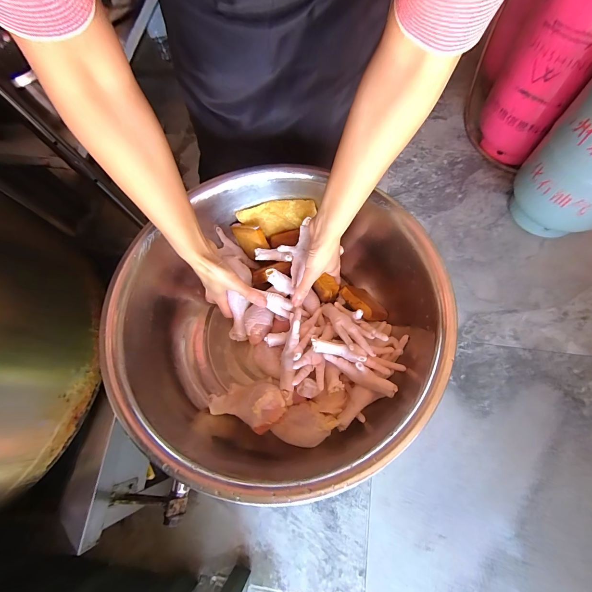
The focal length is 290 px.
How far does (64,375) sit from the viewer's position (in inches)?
17.65

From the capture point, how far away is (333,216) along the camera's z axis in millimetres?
381

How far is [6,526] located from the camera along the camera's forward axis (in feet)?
2.340

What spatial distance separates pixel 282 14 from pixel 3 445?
2.187ft

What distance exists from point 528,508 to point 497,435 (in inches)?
7.59

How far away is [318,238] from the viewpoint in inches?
15.92

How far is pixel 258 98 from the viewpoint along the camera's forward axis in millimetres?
518

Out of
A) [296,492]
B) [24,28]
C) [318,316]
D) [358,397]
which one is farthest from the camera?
[318,316]

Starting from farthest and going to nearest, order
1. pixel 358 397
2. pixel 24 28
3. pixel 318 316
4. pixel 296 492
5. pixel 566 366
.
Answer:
1. pixel 566 366
2. pixel 318 316
3. pixel 358 397
4. pixel 296 492
5. pixel 24 28

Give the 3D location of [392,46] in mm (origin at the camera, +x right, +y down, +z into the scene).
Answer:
(87, -224, 271)

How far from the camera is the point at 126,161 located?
305 mm

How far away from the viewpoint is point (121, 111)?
28.5 cm

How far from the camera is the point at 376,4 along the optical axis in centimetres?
41.4

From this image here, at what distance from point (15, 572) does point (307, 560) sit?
0.690 metres

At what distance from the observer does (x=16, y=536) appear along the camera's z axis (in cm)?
72.3

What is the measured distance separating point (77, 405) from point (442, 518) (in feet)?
2.892

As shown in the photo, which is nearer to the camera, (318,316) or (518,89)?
(318,316)

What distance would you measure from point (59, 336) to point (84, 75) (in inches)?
14.36

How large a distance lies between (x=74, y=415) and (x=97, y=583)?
2.101ft

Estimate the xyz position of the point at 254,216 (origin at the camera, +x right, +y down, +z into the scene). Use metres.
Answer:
(-0.069, -0.131, 0.501)

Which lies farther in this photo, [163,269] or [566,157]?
[566,157]

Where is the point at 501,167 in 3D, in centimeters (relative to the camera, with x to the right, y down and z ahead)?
(81.0, -50.1, 115.0)

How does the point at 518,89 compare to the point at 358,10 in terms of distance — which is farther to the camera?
the point at 518,89
